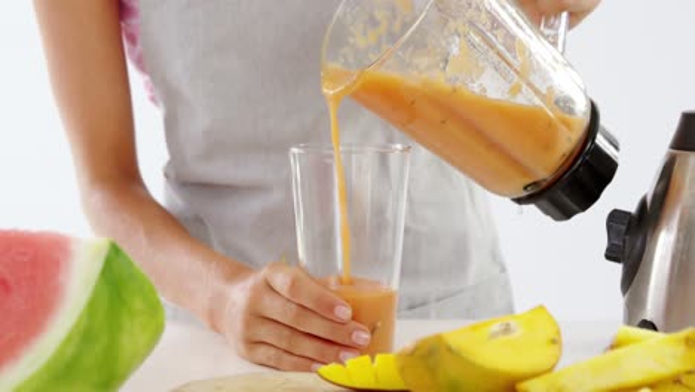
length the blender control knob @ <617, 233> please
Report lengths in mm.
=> 37 millimetres.
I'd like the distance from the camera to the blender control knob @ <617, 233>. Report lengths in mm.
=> 1158 millimetres.
